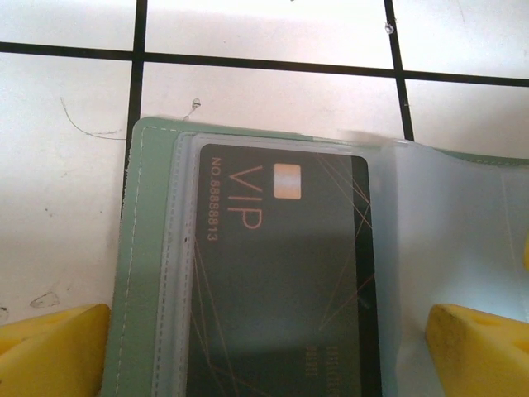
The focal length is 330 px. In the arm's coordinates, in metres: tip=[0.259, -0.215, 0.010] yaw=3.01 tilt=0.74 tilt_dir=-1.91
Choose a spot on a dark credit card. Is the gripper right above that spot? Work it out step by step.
Dark credit card: pixel (283, 326)
Where the gripper would land: (267, 319)
Error right in the picture: about 0.004 m
Error up in the picture: about -0.001 m
Picture right, in the arm's axes = (cos(yaw), sin(yaw)) = (cos(3.01), sin(3.01)) = (-0.991, 0.131)
Picture up, in the arm's axes = (-sin(yaw), cos(yaw)) = (-0.131, -0.991)
Move = error right * picture right + error up * picture up = 0.004 * (-0.991, 0.131) + (-0.001) * (-0.131, -0.991) = (-0.004, 0.002) m
New position = tip + move = (0.259, -0.215) + (-0.004, 0.002) = (0.255, -0.213) m
Length of the move = sqrt((-0.004)^2 + 0.002^2) = 0.004 m
Lined up (within 0.02 m)? 0.004 < 0.02, so yes
